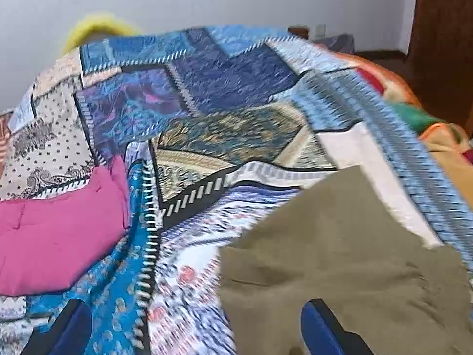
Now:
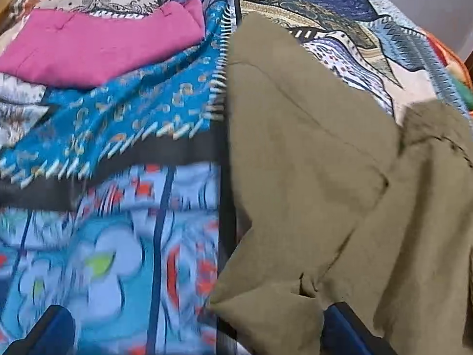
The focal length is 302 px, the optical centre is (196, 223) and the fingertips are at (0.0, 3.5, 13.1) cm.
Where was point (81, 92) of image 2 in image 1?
[54, 295]
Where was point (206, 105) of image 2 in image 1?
[134, 326]
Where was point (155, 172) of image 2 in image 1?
out of view
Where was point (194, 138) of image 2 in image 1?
out of view
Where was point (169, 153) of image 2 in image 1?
out of view
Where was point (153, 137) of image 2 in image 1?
out of view
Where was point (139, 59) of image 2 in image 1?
[88, 251]
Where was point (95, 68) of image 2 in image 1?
[57, 268]
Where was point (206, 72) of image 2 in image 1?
[134, 276]
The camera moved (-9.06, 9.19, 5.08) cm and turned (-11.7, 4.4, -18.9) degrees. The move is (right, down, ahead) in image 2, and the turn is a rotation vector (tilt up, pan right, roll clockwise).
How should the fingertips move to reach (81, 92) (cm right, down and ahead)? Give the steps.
In image 1: (54, 295)
Lens distortion: too large to triangulate
Estimated depth ≈ 27.5 cm
Right of the camera ≈ -11.9 cm
Down from the camera ≈ -13.5 cm
Offset = (right, down, depth) - fingertips = (-11.9, -13.5, 27.5) - (0.0, 3.5, 13.1) = (-11.9, -17.0, 14.4) cm
Would closing now pinch that exact spot? no
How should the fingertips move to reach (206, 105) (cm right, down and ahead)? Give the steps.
In image 1: (134, 326)
Lens distortion: too large to triangulate
Estimated depth ≈ 18.4 cm
Right of the camera ≈ 0.6 cm
Down from the camera ≈ -7.6 cm
Offset = (right, down, depth) - fingertips = (0.6, -7.6, 18.4) - (0.0, 3.5, 13.1) = (0.6, -11.1, 5.3) cm
Would closing now pinch that exact spot? no
